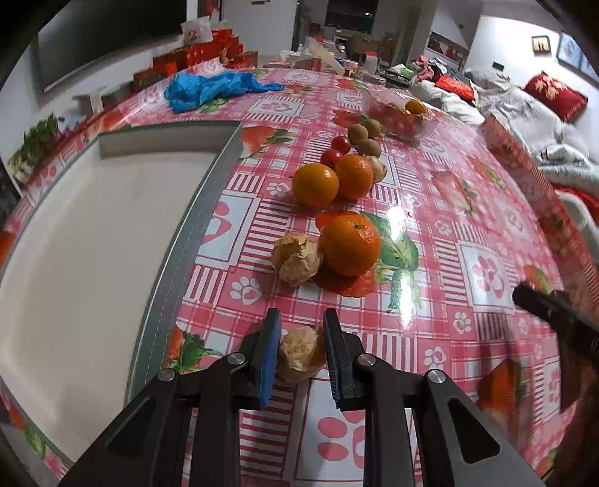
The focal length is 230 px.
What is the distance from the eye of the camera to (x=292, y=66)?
62.6cm

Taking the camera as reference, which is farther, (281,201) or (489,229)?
(489,229)

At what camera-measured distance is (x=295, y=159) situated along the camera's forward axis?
218 mm

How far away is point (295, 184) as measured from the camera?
0.17 meters

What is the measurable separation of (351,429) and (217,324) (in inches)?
3.79

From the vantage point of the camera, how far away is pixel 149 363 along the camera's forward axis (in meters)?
0.08

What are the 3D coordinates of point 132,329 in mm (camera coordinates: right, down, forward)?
(-104, 45, 108)

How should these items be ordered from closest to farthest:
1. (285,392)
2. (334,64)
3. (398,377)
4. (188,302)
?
(398,377) → (285,392) → (188,302) → (334,64)

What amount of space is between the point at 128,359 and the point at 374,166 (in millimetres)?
237

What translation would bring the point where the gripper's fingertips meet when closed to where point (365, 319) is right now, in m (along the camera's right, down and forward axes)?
(0.039, 0.004, 0.004)

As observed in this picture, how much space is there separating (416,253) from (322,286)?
0.276 ft

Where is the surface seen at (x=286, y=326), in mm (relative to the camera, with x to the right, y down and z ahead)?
(-8, 40, 128)

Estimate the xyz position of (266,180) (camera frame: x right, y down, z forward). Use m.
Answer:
(-0.031, -0.067, 0.195)

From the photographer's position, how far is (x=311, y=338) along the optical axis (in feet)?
0.34

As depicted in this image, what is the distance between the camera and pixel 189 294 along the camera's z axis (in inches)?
5.12

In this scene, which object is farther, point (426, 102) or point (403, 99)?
point (426, 102)

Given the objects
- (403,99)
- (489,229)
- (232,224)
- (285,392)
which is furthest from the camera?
(403,99)

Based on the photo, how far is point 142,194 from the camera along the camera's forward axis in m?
0.17

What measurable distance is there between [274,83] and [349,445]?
20.48 inches

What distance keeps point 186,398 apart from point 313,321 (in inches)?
3.34

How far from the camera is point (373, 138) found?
27.2cm

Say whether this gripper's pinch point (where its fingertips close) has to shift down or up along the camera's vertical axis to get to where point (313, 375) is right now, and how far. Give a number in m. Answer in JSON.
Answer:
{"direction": "down", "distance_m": 0.030}

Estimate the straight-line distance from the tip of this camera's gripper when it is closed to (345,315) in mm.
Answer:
27

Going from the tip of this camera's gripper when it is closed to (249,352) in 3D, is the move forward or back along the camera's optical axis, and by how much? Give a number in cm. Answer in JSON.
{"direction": "back", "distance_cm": 4.7}

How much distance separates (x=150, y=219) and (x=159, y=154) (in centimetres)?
10.3

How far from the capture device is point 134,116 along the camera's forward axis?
253 millimetres

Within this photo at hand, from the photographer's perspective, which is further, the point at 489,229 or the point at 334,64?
the point at 334,64
